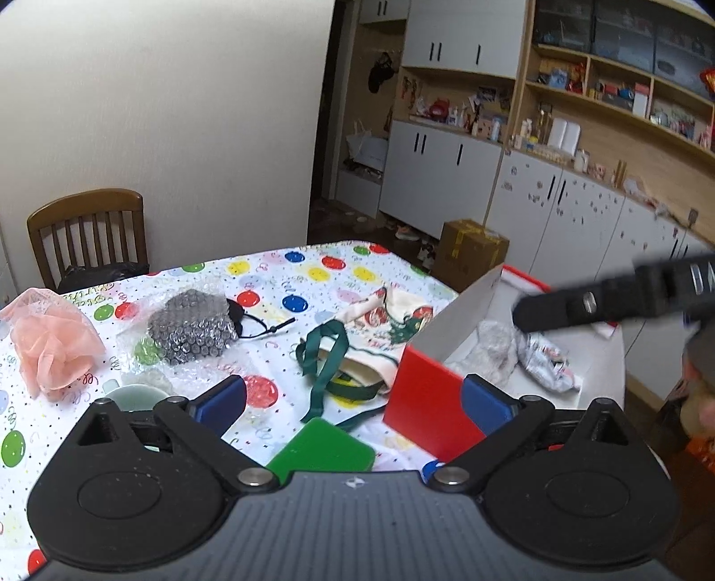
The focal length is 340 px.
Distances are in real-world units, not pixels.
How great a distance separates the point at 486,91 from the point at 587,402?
7.835 feet

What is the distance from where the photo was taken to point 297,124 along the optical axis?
3.789ft

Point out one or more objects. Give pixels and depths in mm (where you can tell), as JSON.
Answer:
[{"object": "grey fluffy cloth", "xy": [492, 344], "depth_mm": 381}, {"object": "wooden chair", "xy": [89, 203], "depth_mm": 768}, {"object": "pink mesh puff", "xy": [49, 340]}, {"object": "printed cloth", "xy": [541, 358], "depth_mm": 378}, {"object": "pale green cup", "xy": [134, 398], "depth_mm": 225}]

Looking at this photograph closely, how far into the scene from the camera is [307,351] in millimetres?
363

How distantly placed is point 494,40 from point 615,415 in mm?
2263

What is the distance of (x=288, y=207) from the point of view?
1329mm

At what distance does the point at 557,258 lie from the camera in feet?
5.403

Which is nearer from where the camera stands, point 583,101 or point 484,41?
point 583,101

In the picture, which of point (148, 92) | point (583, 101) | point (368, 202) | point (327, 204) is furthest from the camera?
point (327, 204)

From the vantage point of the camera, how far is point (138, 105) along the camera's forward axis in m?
0.756

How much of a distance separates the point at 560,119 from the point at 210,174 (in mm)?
2001

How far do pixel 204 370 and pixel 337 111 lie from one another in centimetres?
293.6

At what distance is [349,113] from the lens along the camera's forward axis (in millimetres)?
2714

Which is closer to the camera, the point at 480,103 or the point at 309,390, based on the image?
the point at 309,390

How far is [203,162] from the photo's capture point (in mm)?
1009

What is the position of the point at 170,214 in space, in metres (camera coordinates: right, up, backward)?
(-0.644, 0.290, -1.020)

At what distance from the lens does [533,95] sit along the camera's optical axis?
1593mm

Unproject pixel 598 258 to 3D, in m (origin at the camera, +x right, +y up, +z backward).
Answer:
(1.307, 0.205, -1.441)
